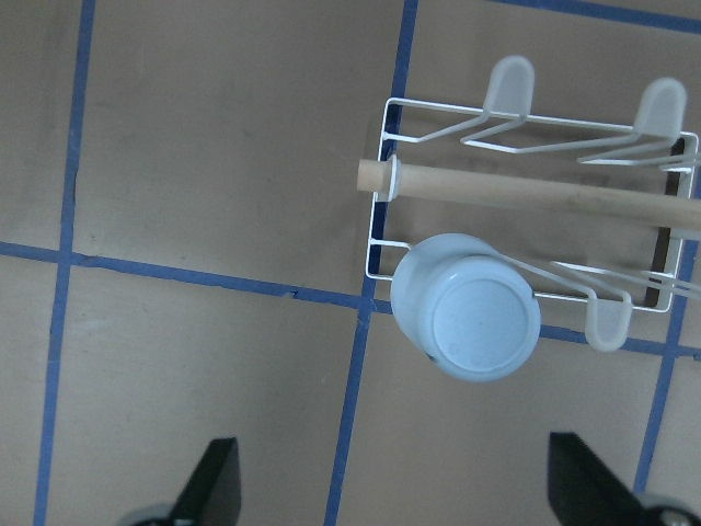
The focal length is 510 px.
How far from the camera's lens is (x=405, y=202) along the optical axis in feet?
1.264

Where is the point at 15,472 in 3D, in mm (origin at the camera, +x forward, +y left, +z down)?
(416, 278, 173)

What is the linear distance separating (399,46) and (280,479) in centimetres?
34.9

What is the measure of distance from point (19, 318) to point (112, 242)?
0.099m

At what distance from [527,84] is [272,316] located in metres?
0.253

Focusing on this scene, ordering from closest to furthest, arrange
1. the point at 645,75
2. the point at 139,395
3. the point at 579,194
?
the point at 579,194, the point at 645,75, the point at 139,395

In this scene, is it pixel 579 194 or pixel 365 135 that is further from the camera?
pixel 365 135

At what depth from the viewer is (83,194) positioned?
392 millimetres

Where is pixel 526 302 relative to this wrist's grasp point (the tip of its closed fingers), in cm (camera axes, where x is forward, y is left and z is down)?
(7.2, -6.7, -3.9)

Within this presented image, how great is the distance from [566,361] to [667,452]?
11.1 centimetres

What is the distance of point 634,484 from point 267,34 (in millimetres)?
451

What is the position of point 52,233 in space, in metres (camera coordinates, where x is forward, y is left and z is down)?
(0.395, 0.234, -0.023)

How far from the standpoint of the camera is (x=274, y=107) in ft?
1.253

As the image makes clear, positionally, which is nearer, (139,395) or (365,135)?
(365,135)

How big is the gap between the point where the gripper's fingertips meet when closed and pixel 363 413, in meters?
0.252

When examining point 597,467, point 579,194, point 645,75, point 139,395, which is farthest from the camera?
point 139,395

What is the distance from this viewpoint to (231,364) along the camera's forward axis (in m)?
0.403

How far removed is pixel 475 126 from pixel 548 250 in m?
0.108

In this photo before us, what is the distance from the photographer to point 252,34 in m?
0.377

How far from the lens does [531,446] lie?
404mm

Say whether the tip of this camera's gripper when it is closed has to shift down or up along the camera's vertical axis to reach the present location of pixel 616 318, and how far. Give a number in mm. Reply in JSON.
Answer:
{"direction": "up", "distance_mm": 32}

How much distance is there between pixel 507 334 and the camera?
0.234m

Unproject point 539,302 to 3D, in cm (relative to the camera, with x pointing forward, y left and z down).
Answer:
(39.2, -14.3, 3.1)

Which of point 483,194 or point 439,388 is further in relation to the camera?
point 439,388

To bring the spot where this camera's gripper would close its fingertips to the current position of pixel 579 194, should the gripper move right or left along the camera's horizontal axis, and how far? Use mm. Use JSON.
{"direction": "right", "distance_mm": 82}

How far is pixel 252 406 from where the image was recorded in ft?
1.331

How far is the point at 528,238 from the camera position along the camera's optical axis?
386mm
